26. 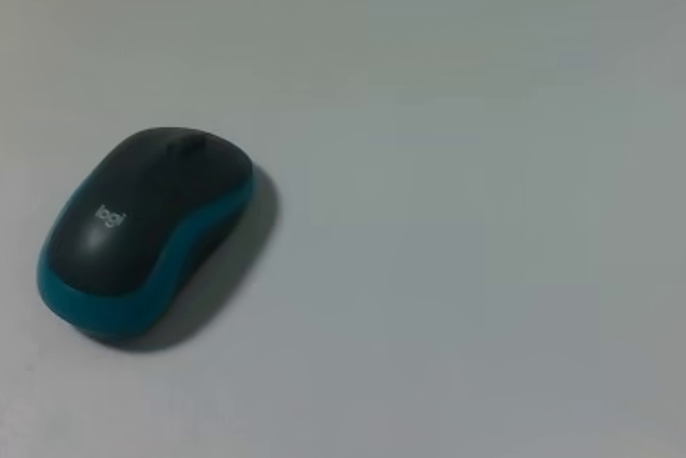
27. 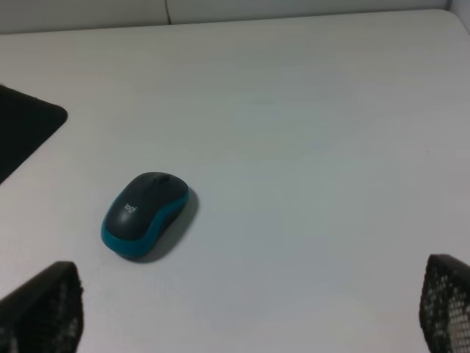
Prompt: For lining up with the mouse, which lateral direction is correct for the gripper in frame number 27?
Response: Left.

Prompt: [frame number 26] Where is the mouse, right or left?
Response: Left.

